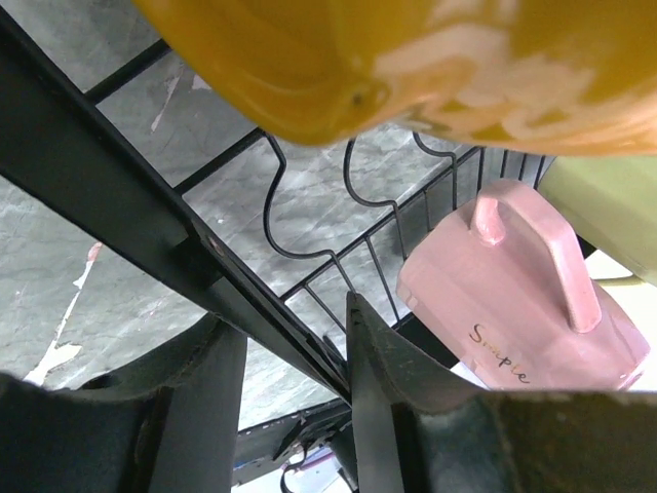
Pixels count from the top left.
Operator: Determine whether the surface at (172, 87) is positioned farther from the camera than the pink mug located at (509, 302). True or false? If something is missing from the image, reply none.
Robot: False
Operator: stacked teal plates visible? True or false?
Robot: False
